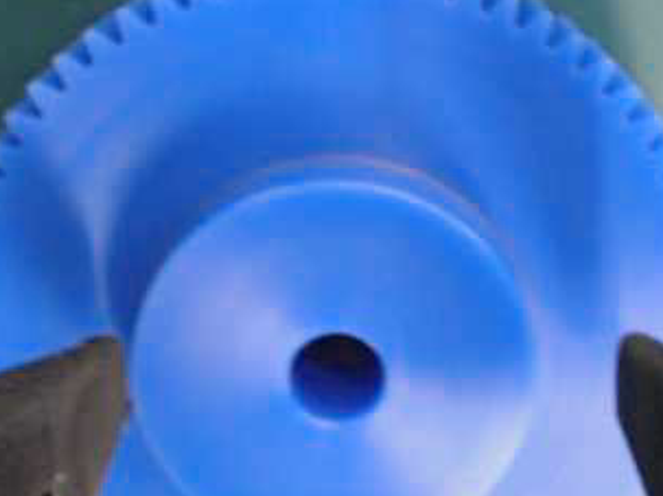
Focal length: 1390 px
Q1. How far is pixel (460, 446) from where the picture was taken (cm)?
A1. 17.6 cm

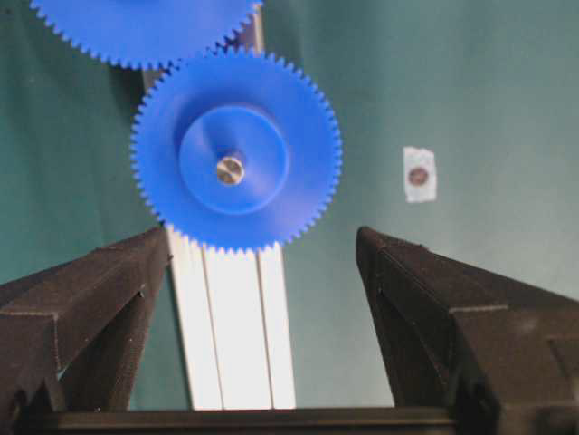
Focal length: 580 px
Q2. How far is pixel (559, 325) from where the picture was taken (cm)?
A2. 9.1 cm

